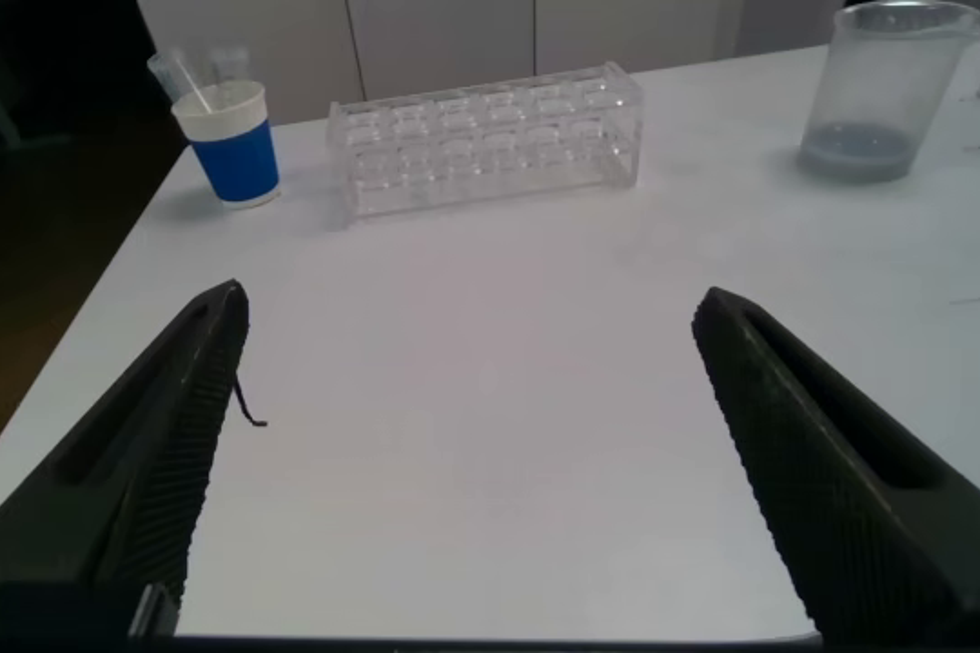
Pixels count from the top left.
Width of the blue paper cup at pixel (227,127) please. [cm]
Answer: 6.5 centimeters
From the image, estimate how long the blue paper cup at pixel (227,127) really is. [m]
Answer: 0.102 meters
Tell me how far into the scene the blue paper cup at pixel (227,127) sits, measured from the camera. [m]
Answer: 0.475 meters
